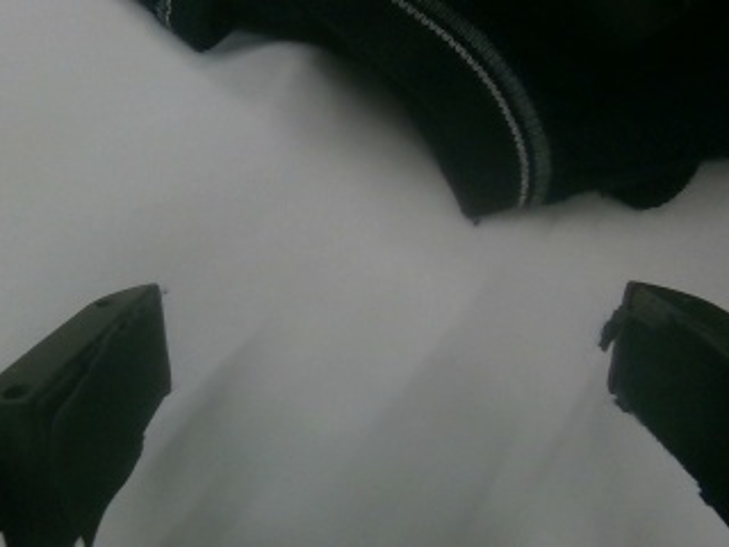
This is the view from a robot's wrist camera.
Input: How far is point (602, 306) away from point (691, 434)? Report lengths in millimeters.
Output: 70 mm.
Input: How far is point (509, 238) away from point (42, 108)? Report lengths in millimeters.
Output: 159 mm.
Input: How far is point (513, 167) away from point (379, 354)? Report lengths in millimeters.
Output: 72 mm.
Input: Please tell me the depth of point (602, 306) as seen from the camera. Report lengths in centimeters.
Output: 14.1 cm.
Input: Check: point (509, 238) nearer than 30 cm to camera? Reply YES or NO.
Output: YES.
